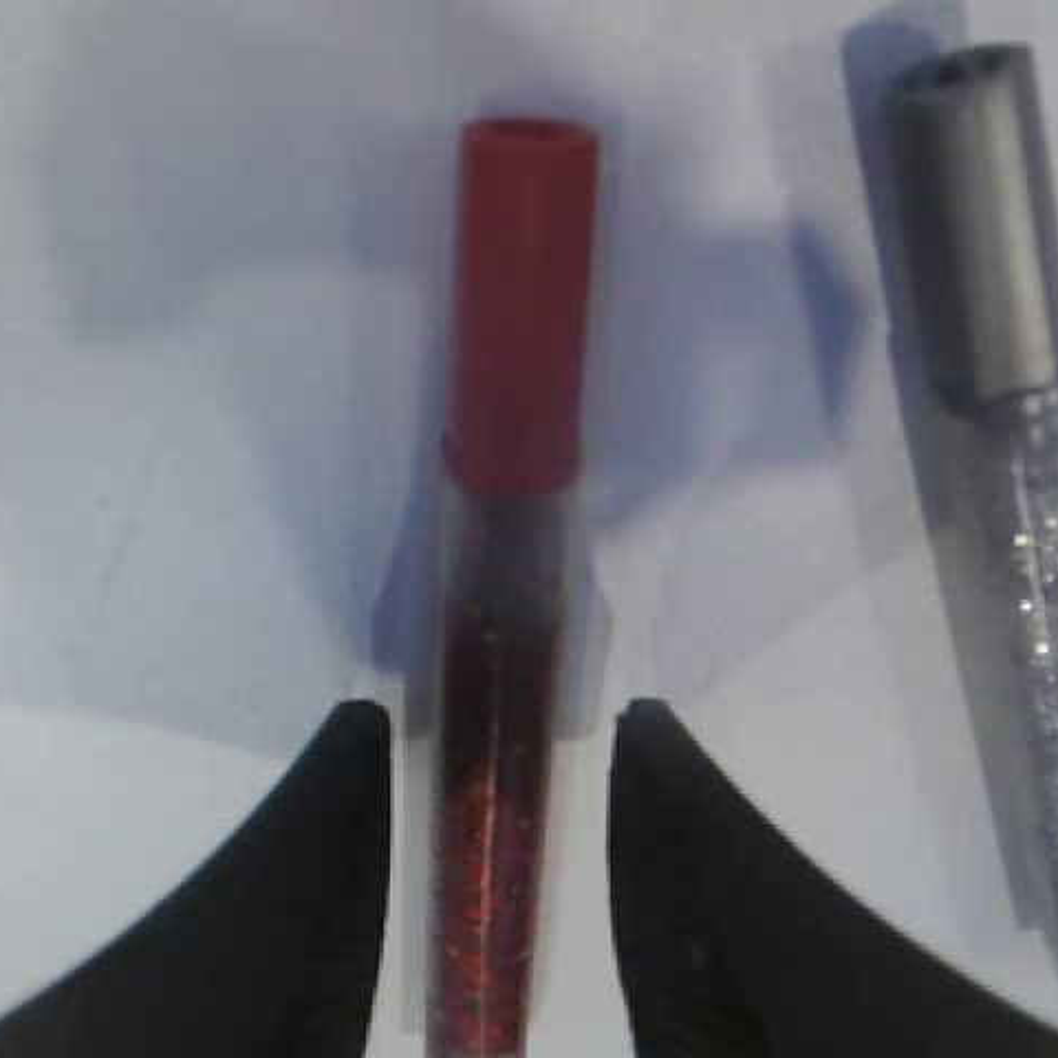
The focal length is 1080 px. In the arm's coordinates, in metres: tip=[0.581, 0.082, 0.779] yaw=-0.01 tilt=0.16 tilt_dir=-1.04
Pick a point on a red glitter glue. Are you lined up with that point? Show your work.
Red glitter glue: at (501, 662)
Going straight down, the gripper lands at: (501, 779)
Error right in the image ≈ 0.000 m
Error up in the image ≈ 0.015 m
Image right, in the arm's axes = (cos(yaw), sin(yaw)) = (cos(-0.01), sin(-0.01)) = (1.000, -0.010)
Image up, in the arm's axes = (-sin(yaw), cos(yaw)) = (0.010, 1.000)
Move = error right · image right + error up · image up = 0.000 · (1.000, -0.010) + 0.015 · (0.010, 1.000) = (0.000, 0.015) m
Goal = tip + move = (0.581, 0.082) + (0.000, 0.015) = (0.581, 0.097) m
Distance to move = √(0.000² + 0.015²) = 0.015 m
Lined up (within 0.02 m)? 0.015 < 0.02, so yes
